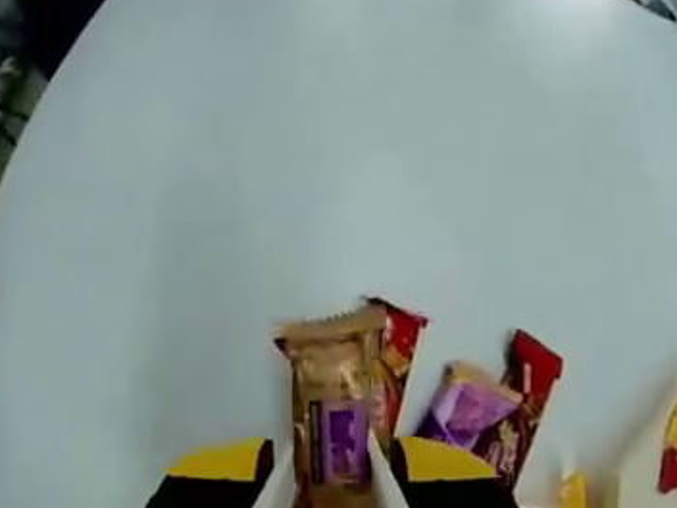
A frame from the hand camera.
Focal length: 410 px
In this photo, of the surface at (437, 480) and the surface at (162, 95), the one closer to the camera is the surface at (437, 480).
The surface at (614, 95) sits 13 inches from the camera.
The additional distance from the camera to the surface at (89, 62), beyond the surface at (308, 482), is 7 inches.
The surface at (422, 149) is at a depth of 10 inches.
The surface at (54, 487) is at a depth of 6 inches.
